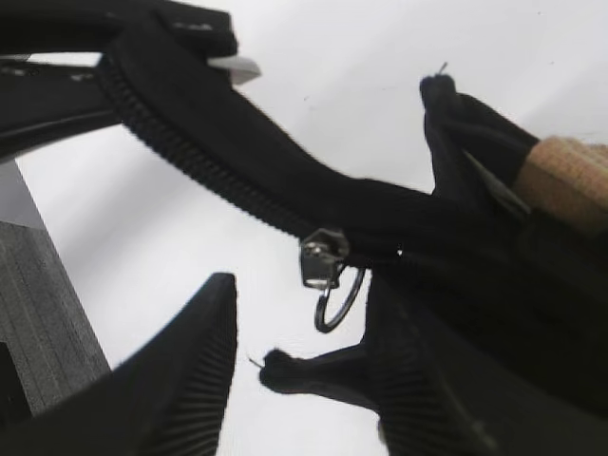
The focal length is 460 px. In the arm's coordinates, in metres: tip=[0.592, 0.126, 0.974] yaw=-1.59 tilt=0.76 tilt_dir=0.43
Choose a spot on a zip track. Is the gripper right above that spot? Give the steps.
Zip track: pixel (189, 132)
Spot straight below the gripper: (416, 318)
Error right in the image ≈ -0.007 m
Error up in the image ≈ 0.034 m
Image right, in the arm's axes = (cos(yaw), sin(yaw)) = (cos(-1.59), sin(-1.59)) = (-0.019, -1.000)
Image up, in the arm's axes = (-sin(yaw), cos(yaw)) = (1.000, -0.019)
Move = error right * image right + error up * image up = -0.007 * (-0.019, -1.000) + 0.034 * (1.000, -0.019) = (0.034, 0.006) m
New position = tip + move = (0.592, 0.126) + (0.034, 0.006) = (0.626, 0.132) m
Length of the move = sqrt(0.034^2 + 0.006^2) = 0.035 m
Lined up (within 0.02 m)? 0.035 >= 0.02, so no
